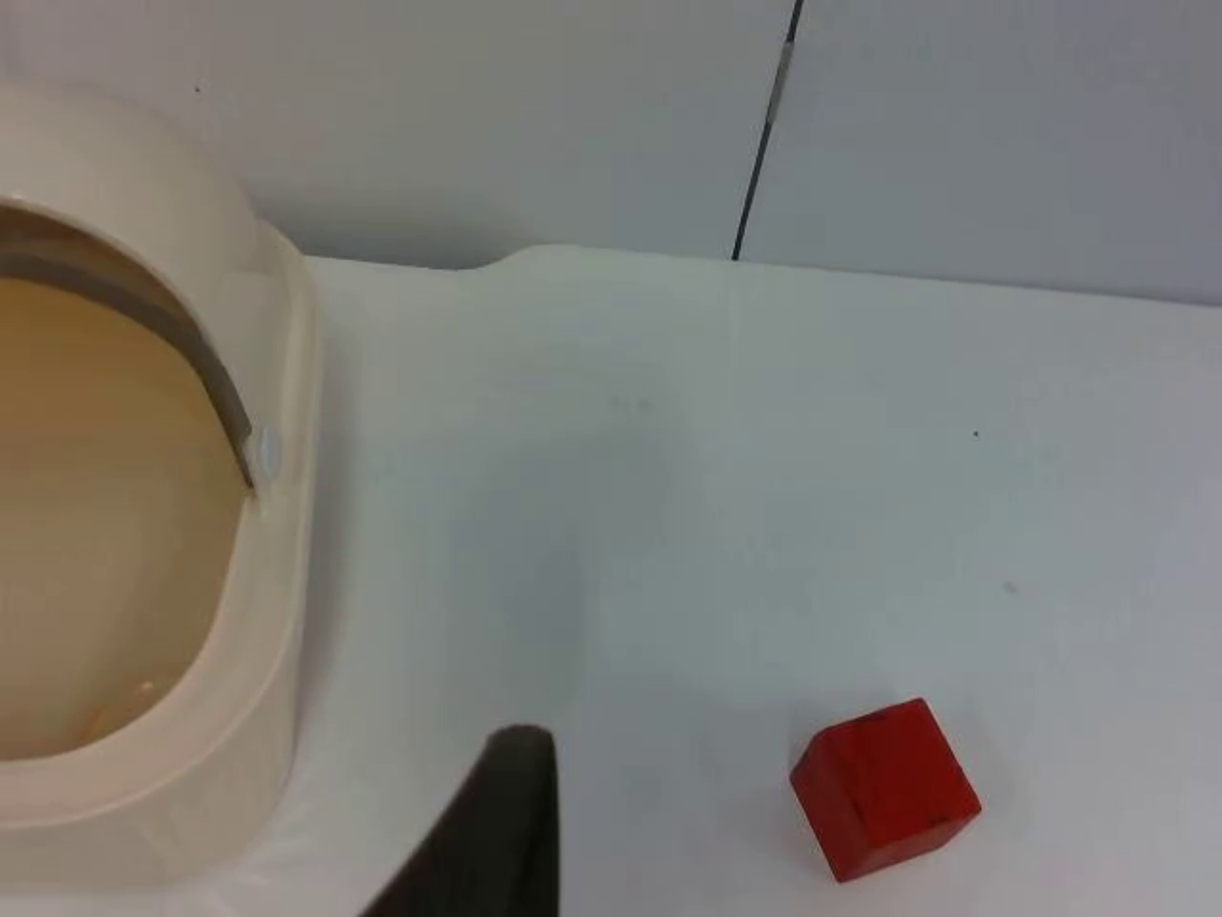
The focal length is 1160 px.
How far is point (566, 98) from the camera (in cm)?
59.6
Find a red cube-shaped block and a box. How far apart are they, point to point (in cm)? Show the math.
Red cube-shaped block: at (888, 784), depth: about 45.4 cm
Box: at (268, 574), depth: about 38.0 cm
Gap across the image: about 23.6 cm
Depth gap = 45.4 - 38.0 = 7.4 cm
Straight-line distance = sqrt(gap across the image^2 + depth gap^2) = sqrt(23.6^2 + 7.4^2) = 24.7 cm
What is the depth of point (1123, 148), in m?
0.610
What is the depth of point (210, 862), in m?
0.453
